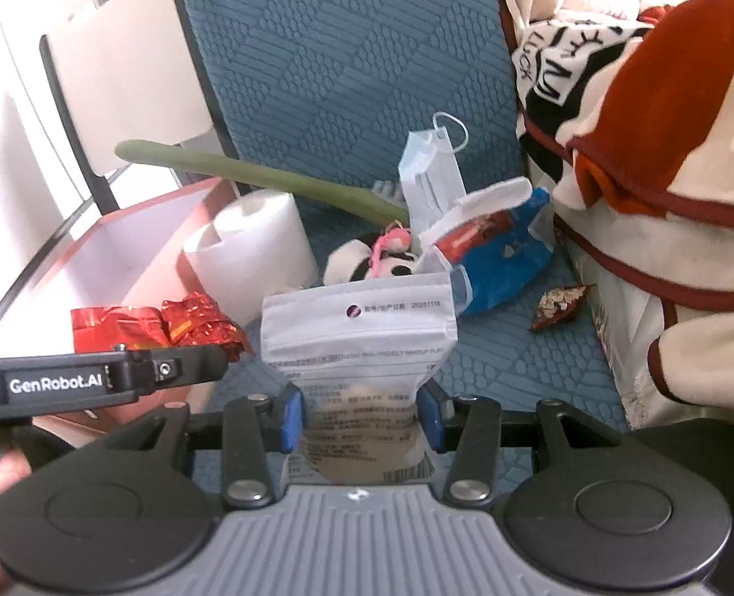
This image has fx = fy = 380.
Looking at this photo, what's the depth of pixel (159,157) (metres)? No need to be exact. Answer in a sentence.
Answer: The estimated depth of pixel (159,157) from the camera is 0.39 m.
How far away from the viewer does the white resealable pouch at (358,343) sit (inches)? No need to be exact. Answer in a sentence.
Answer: The estimated depth of the white resealable pouch at (358,343) from the camera is 5 in.
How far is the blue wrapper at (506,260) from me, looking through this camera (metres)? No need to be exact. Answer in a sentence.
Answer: From the lens, the blue wrapper at (506,260) is about 0.34 m away.
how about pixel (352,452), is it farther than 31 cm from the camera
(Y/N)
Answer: N
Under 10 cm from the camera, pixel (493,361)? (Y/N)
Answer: N
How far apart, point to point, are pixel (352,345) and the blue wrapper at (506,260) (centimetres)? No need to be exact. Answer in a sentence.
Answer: The real-world distance between pixel (352,345) and the blue wrapper at (506,260) is approximately 26 cm.
